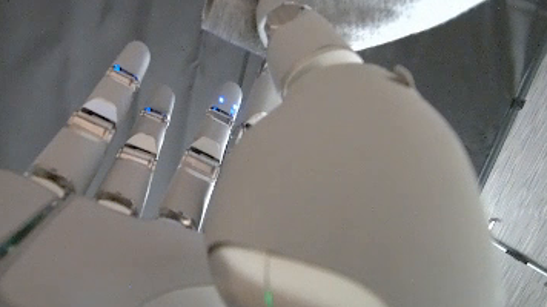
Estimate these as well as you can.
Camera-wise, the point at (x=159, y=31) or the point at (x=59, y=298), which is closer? point at (x=59, y=298)
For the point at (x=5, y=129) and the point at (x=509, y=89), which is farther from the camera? point at (x=509, y=89)
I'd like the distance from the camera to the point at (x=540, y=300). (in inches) 76.5
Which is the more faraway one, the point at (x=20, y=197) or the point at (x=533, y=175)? point at (x=533, y=175)
